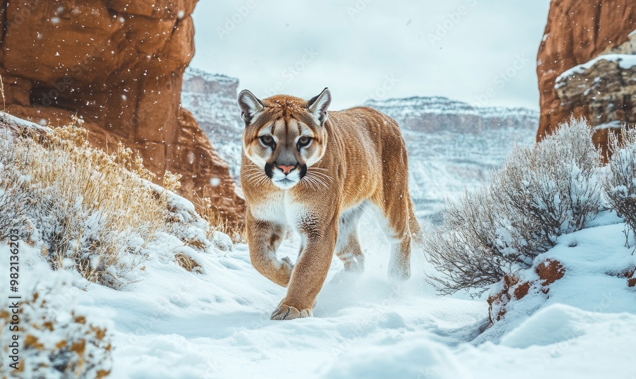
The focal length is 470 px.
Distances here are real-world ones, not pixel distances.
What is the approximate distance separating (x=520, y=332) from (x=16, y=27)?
1002 centimetres

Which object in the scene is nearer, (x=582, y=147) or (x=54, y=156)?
(x=54, y=156)

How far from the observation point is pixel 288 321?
314 centimetres

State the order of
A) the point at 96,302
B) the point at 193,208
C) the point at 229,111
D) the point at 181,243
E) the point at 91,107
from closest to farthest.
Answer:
1. the point at 96,302
2. the point at 181,243
3. the point at 193,208
4. the point at 91,107
5. the point at 229,111

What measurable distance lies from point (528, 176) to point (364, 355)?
8.52ft

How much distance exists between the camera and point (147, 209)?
15.2 ft

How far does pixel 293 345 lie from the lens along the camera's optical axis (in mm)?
2658

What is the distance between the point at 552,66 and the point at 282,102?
17418 millimetres

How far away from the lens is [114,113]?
10.1m

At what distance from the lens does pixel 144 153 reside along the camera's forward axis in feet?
34.1

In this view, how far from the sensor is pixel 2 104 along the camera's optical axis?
837 cm

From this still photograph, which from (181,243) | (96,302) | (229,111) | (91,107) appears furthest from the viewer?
(229,111)

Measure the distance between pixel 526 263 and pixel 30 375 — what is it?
3.05 meters

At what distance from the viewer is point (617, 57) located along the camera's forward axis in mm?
13125

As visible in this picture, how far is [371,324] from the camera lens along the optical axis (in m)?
3.20

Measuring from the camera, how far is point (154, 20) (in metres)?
9.93

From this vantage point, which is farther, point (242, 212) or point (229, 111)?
point (229, 111)

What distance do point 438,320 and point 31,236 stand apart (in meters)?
3.11

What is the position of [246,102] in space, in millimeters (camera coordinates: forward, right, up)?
(3738, -573, 700)

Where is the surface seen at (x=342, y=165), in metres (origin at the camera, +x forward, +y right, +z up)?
(4.14, 0.22, 0.22)

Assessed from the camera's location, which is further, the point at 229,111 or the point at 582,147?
the point at 229,111

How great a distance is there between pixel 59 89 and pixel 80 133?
5858mm

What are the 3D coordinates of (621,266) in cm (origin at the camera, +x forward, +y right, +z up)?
(268, 174, -44)
